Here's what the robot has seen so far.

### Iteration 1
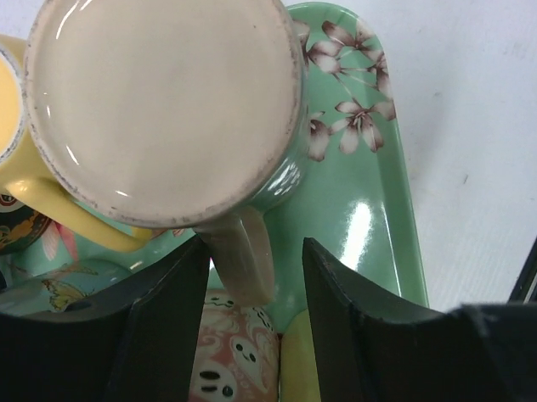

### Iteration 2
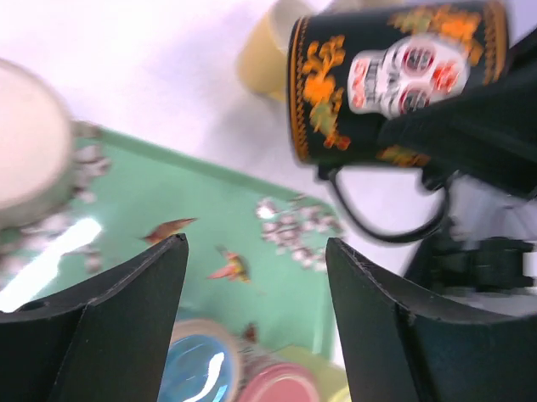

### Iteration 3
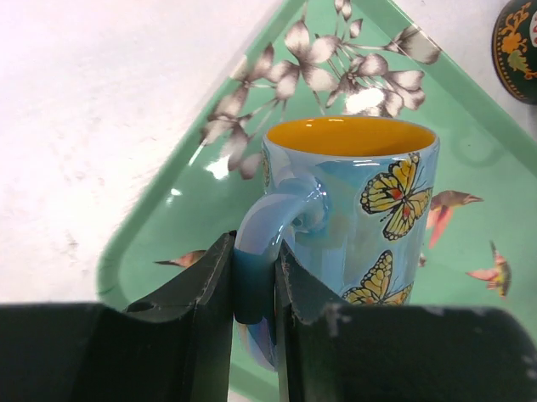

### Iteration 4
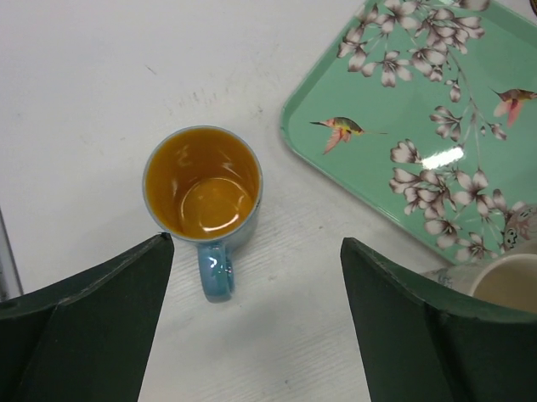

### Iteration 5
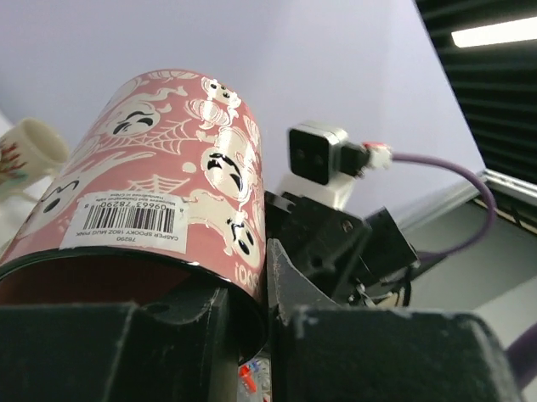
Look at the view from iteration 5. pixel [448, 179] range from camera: 37.0 in
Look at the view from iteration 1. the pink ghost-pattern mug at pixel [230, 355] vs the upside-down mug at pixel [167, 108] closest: the upside-down mug
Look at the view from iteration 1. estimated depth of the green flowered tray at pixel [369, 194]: 8.5 in
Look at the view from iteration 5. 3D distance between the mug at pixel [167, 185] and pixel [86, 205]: 0.9 in
